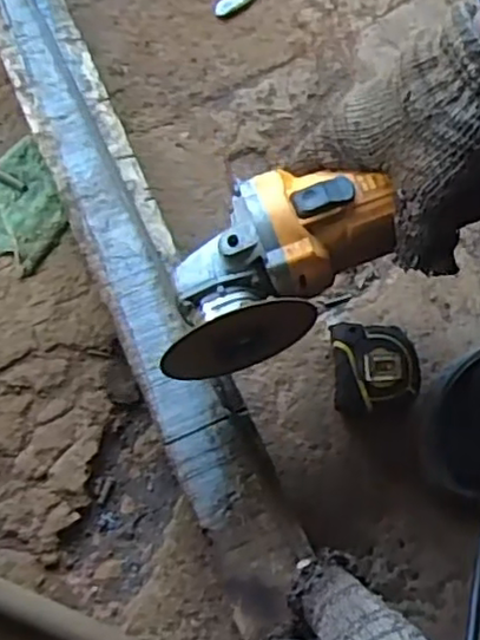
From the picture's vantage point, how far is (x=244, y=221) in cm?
41.4

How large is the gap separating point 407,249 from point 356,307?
134mm

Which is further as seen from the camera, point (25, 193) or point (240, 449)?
point (25, 193)

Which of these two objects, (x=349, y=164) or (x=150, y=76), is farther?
(x=150, y=76)

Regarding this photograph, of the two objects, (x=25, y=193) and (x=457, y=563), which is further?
(x=25, y=193)

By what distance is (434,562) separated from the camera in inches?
19.19

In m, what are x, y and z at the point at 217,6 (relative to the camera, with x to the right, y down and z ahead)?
(-0.018, -0.255, 0.607)

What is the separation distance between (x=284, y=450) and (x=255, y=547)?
8.1 centimetres

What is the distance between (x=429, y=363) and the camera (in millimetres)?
525

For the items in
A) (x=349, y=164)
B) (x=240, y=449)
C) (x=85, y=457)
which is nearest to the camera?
(x=349, y=164)

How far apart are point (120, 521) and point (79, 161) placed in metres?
0.24

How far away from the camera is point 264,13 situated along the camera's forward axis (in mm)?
609

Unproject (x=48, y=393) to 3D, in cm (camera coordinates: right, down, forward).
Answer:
(-12.9, 5.0, 52.2)

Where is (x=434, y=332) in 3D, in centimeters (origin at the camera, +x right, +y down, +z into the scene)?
(14.0, 0.9, 53.2)

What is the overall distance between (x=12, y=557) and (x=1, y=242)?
21.6cm

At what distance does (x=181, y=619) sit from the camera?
479mm

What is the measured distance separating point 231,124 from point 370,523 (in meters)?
0.31

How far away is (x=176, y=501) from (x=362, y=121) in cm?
27.2

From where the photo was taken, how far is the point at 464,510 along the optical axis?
0.49 metres

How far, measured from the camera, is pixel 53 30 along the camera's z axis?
539 millimetres

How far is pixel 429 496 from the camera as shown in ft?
1.63

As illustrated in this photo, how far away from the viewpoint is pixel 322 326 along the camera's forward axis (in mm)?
533

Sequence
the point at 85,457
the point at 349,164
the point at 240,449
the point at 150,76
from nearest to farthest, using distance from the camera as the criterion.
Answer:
1. the point at 349,164
2. the point at 240,449
3. the point at 85,457
4. the point at 150,76
